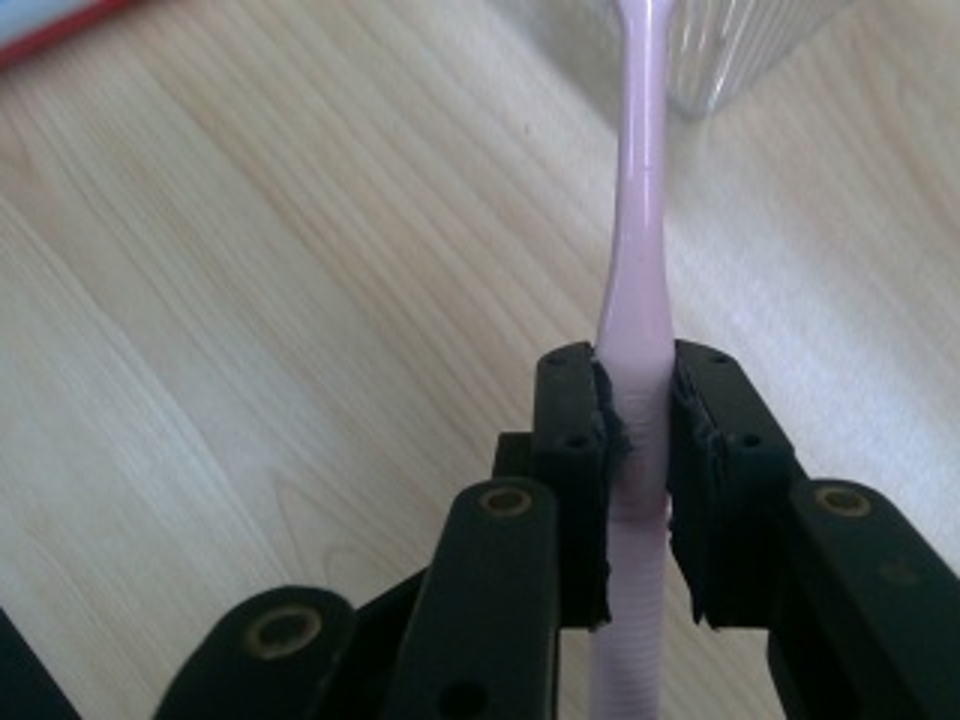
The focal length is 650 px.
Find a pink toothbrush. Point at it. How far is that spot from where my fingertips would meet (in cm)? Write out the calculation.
Where the fingertips would meet: at (626, 397), depth ~ 11.2 cm
Pink toothbrush: at (640, 256), depth ~ 8.7 cm
Ahead = object depth - fingertip depth = 8.7 - 11.2 = -2.5 cm
Right of the fingertips ~ 0.0 cm
Down from the fingertips ~ -2.0 cm
Total distance = sqrt(ahead**2 + right**2 + down**2) = sqrt((-2.5)**2 + 0.0**2 + (-2.0)**2) = 3.2 cm
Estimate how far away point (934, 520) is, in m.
0.196
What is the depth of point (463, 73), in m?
0.215
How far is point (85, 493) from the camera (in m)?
0.217
